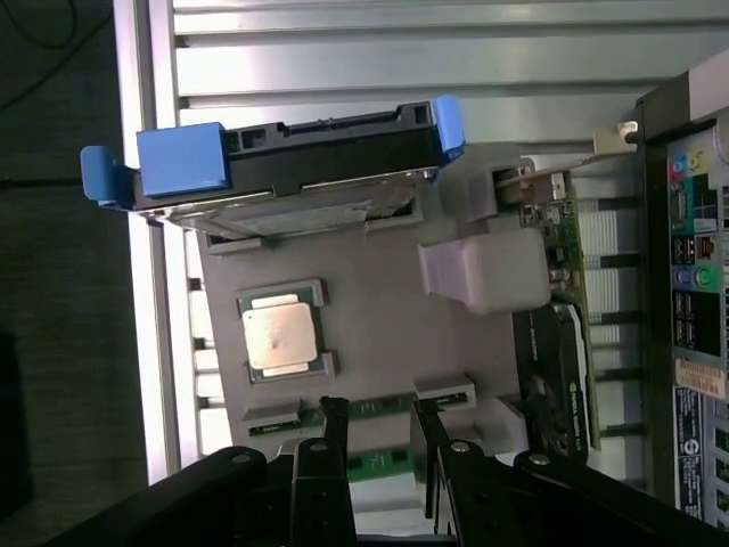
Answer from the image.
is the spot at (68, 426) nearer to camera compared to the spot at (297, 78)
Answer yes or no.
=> No.
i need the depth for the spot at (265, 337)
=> 27.7 centimetres.
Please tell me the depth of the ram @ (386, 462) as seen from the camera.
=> 28.4 centimetres or so.
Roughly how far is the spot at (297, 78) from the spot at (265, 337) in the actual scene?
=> Straight line: 17.2 centimetres.
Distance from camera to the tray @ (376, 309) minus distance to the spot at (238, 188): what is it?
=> The tray @ (376, 309) is farther by 14.9 centimetres.
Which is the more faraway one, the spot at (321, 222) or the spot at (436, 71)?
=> The spot at (436, 71) is farther.
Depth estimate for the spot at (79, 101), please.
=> Somewhere near 111.1 centimetres.
